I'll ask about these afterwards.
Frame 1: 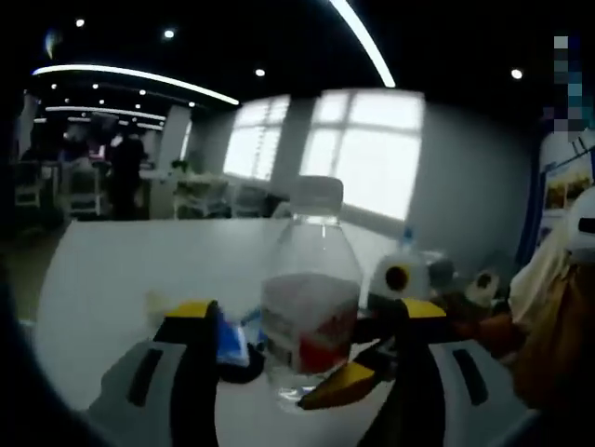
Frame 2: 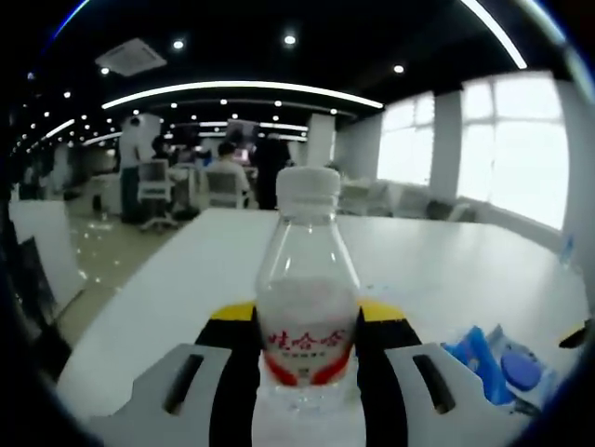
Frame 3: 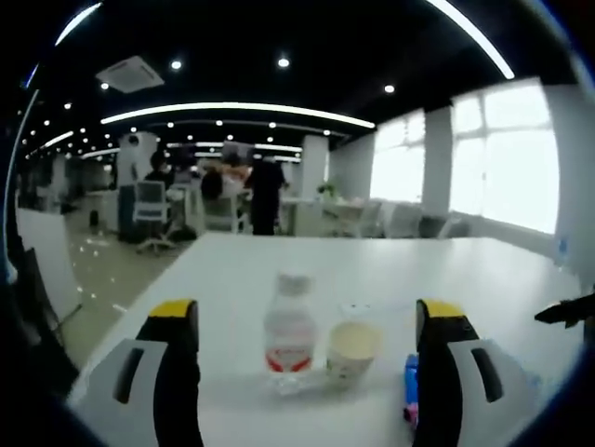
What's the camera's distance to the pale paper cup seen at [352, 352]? 18cm.
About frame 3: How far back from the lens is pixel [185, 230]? 304cm.
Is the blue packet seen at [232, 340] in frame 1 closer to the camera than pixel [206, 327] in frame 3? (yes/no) No.
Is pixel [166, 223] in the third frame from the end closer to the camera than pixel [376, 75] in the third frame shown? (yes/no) Yes.
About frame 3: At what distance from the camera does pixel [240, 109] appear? 430cm.
